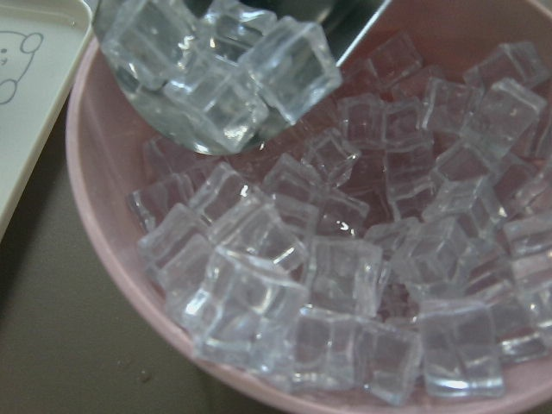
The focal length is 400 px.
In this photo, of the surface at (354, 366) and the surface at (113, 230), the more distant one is the surface at (113, 230).
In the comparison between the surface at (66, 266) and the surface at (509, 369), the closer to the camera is the surface at (509, 369).
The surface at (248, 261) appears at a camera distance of 0.13 m.
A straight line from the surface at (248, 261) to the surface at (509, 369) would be 0.08 m long.
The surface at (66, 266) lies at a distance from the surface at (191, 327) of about 0.12 m.
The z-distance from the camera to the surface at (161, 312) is 0.12 m.
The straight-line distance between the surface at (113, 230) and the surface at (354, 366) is 0.09 m.
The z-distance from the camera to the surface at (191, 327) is 0.12 m.
